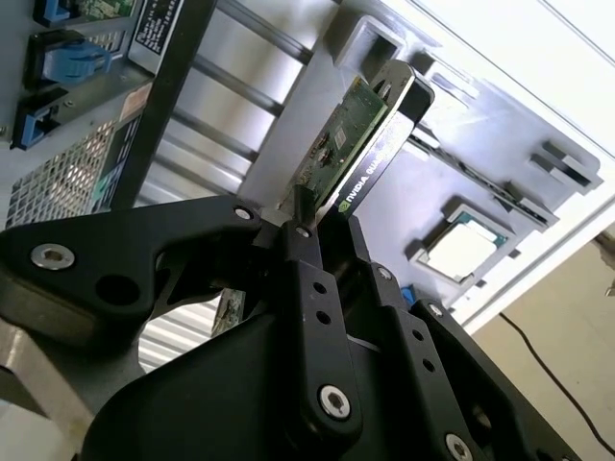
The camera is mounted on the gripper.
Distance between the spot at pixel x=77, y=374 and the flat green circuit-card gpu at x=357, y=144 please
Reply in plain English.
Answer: I'd say 0.102m.
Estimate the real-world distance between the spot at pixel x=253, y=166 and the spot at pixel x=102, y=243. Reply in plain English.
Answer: ~0.213m
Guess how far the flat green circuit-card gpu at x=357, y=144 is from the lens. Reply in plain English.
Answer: Looks like 0.129m.
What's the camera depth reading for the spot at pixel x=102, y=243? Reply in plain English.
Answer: It's roughly 0.074m from the lens.
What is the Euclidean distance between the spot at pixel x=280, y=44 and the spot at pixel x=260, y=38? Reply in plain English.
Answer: It comes to 0.012m.
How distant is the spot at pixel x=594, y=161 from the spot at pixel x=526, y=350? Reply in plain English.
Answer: I get 1.620m.
